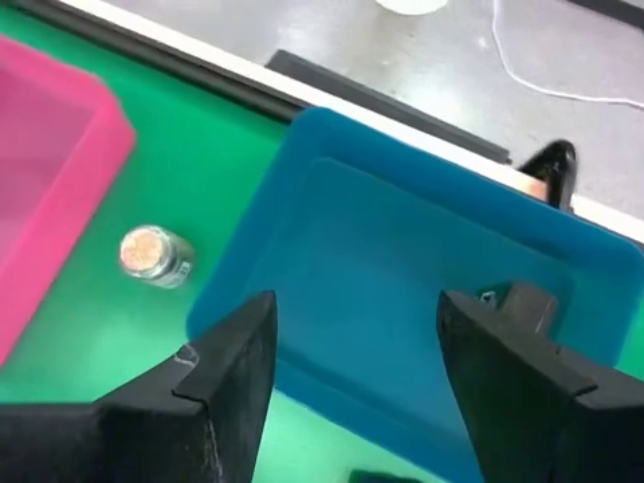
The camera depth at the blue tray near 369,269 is 13.9 in.
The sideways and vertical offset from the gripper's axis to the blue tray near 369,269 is 0.9 in to the right and 3.5 in down.
